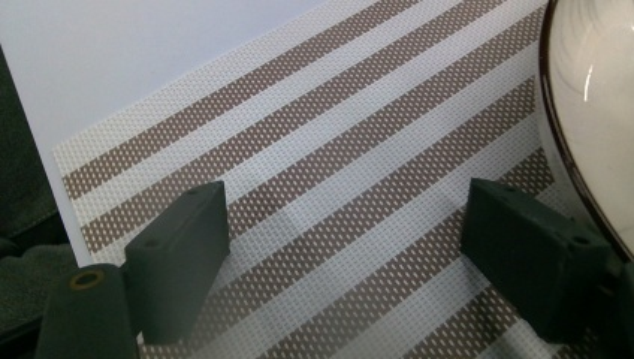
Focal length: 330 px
Operator: How far is the mat at x=314, y=127 from me, looking through this camera?
Robot: Close to 4.8 inches.
Operator: How far is the plate at x=591, y=96 from me, looking through this camera?
Robot: Close to 4.3 inches.
Operator: How far is the point at x=349, y=129 from me, looking through this camera?
Robot: Close to 4.8 inches.
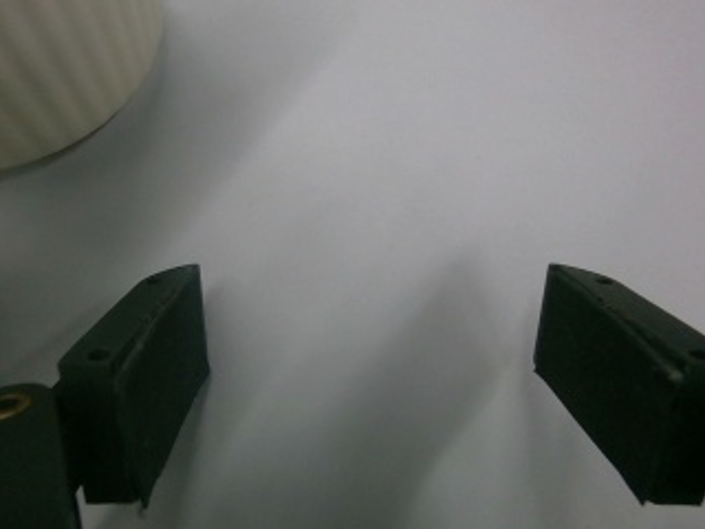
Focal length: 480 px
Operator: How far is the point at x=457, y=49 from me, looking through this camera?
Robot: Close to 5.6 inches.
Operator: How far is the point at x=483, y=87 from me, looking through this camera?
Robot: Close to 5.5 inches.
Operator: How far is the point at x=274, y=472 from me, looking through this camera?
Robot: Close to 3.9 inches.
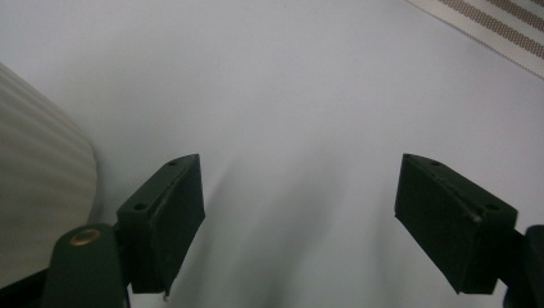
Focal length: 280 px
Operator: How far is the cream rounded wall at x=39, y=193 from me, looking through this camera?
Robot: Close to 3.1 inches.
Operator: How far is the point at x=512, y=144 from me, looking through this camera?
Robot: Close to 5.9 inches.
Operator: How far is the point at x=331, y=132 from me, looking through this camera?
Robot: Close to 5.5 inches.
